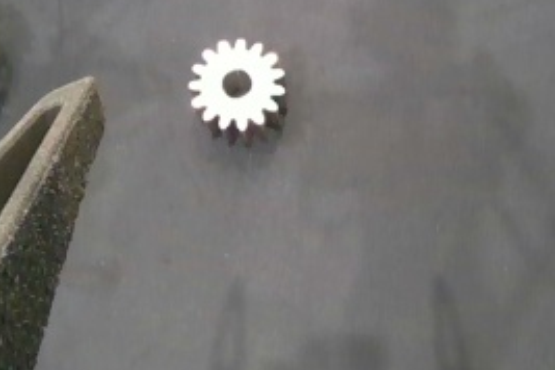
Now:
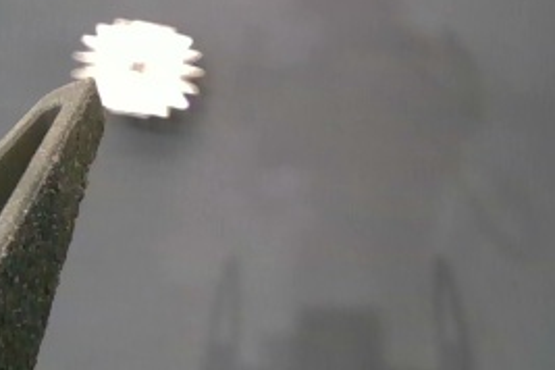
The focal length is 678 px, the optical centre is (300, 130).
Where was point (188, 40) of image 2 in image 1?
[274, 58]
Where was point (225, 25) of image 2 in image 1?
[314, 50]
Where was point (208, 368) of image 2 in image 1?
out of view
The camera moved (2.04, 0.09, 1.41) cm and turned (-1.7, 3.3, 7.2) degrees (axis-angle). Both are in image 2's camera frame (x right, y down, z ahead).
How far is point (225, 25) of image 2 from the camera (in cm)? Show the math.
Same point in image 1: (314, 50)
Lens distortion: small
Corrected for the turn = (314, 50) rotated by (1.7, -3.3, -7.2) degrees = (264, 31)
Parallax in x = 264 − 225 = 39 px
Pixels from centre = 264 − 300 = -36 px
Depth = (focal length × move right − pixels from centre × move ahead) ÷ parallax = (678 × 2.04 − (-36) × 1.41) ÷ 39 = (1383.12 − (-50.76)) ÷ 39 = 1433.88 ÷ 39 = 36.8 cm
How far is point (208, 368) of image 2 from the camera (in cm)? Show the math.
Same point in image 1: out of view, so can't triangulate
Depth by eye ≈ 33.1 cm
